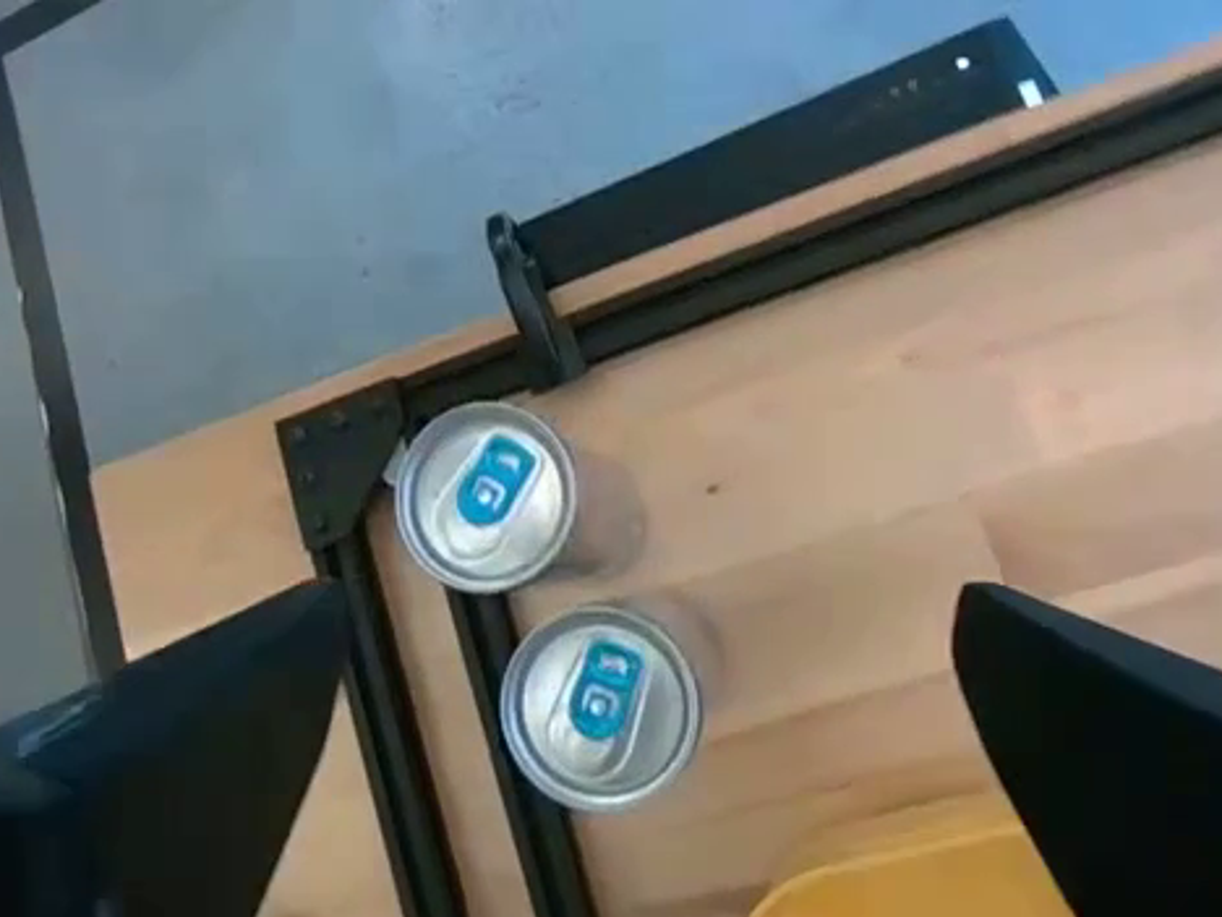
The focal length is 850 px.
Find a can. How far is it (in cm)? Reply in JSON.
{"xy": [515, 505], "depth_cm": 23.4}
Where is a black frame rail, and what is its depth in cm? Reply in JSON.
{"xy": [340, 440], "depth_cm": 37.3}
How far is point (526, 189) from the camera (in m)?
1.302
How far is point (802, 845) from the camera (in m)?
0.330
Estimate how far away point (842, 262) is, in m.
0.340
